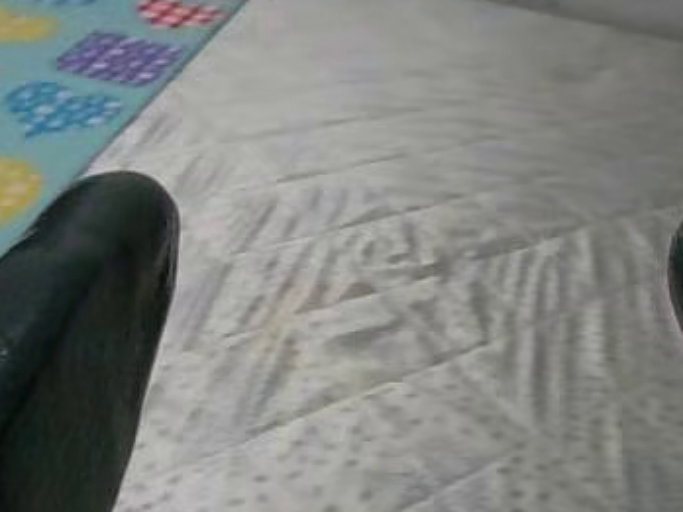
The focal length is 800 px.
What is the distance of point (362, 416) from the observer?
0.583 metres

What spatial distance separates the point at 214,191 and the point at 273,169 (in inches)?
2.94

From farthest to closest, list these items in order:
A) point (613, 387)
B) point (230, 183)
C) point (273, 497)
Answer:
1. point (230, 183)
2. point (613, 387)
3. point (273, 497)

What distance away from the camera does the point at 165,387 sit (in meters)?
0.580

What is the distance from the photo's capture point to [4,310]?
0.227ft

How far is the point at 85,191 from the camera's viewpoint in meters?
0.093

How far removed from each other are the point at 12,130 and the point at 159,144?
0.148 m

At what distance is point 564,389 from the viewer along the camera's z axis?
63.3 centimetres

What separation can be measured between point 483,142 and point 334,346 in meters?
0.414

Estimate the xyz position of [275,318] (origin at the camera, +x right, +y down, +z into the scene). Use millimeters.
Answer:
(-52, 49, 652)

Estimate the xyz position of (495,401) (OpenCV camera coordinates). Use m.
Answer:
(0.116, 0.108, 0.610)

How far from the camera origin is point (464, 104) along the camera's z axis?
3.379ft

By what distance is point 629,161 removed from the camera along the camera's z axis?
966 mm

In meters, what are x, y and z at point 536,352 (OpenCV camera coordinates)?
(0.161, 0.078, 0.661)

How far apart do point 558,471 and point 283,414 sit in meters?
0.195

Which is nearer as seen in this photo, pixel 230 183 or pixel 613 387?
pixel 613 387

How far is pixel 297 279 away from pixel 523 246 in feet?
0.775

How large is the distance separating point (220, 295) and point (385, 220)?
0.648 feet

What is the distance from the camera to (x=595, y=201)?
0.877 m

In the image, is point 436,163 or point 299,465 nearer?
point 299,465

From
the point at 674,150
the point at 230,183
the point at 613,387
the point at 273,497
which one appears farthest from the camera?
the point at 674,150

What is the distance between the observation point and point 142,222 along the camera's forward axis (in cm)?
9.1
